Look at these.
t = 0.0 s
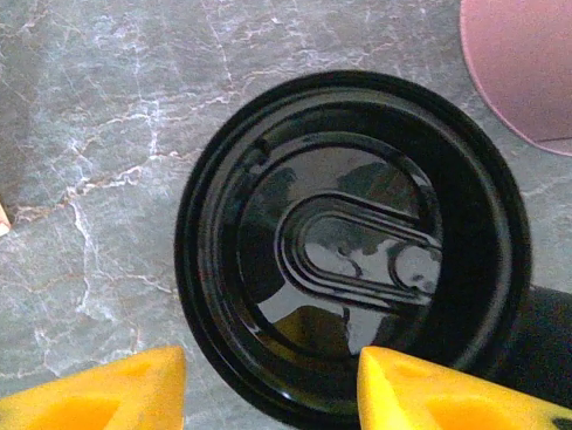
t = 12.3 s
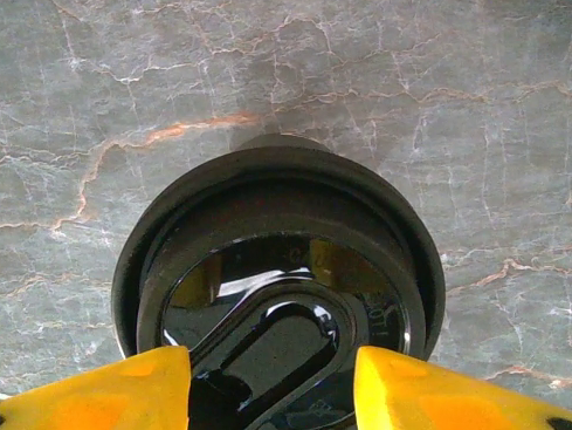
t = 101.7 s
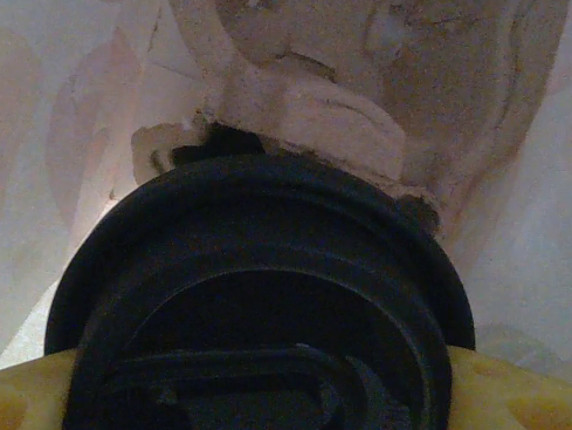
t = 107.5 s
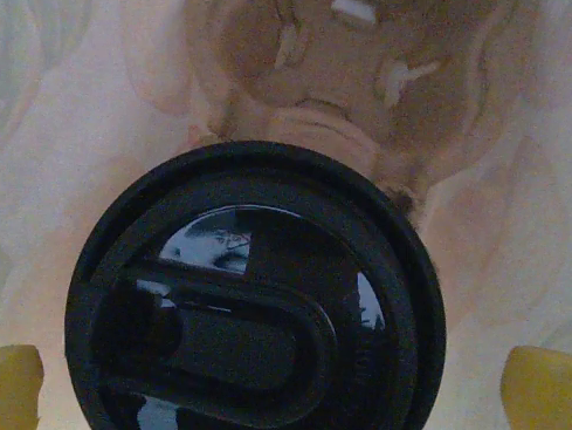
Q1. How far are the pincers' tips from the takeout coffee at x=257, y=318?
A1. 15mm

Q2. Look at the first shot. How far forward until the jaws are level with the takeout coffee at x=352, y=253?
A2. 41mm

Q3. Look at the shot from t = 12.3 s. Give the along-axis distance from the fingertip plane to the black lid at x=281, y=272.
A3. 20mm

